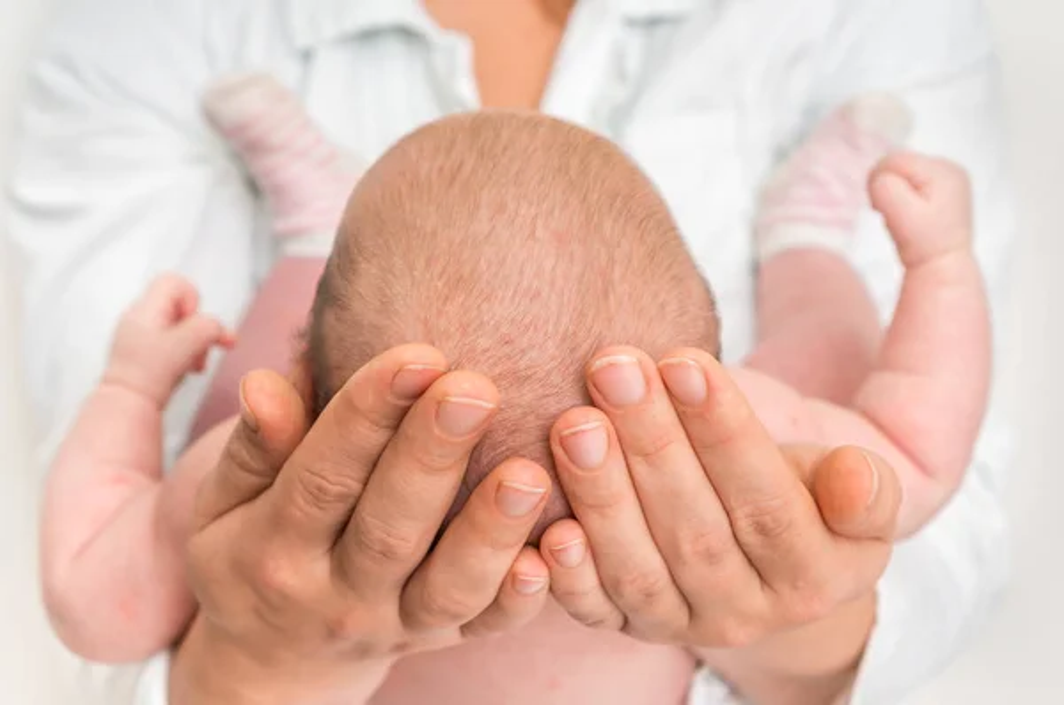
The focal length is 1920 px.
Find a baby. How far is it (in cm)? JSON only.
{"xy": [518, 319], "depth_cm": 44.7}
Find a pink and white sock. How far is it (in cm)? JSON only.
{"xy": [286, 160], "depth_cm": 69.4}
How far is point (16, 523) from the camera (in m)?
0.753
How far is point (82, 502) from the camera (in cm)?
57.4
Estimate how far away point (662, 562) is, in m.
0.451
